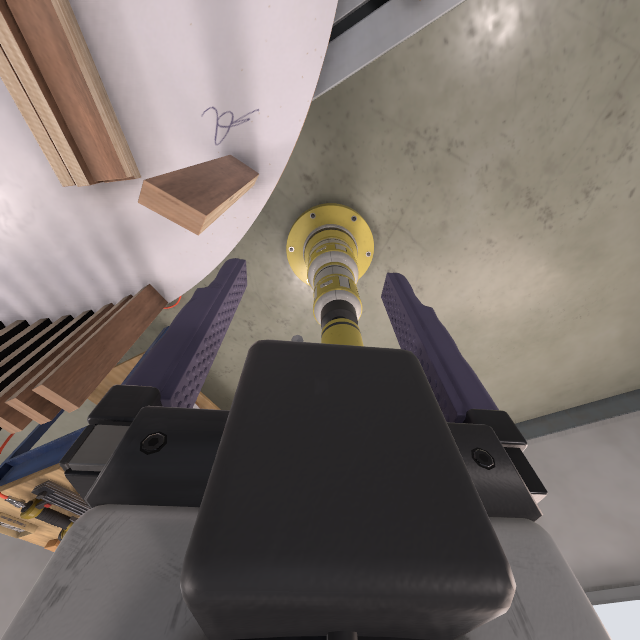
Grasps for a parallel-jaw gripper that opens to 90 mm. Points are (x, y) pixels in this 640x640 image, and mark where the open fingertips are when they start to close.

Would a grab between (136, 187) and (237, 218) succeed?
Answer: Yes

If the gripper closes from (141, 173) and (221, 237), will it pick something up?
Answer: Yes

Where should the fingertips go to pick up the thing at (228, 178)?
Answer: [[133, 166], [239, 226]]

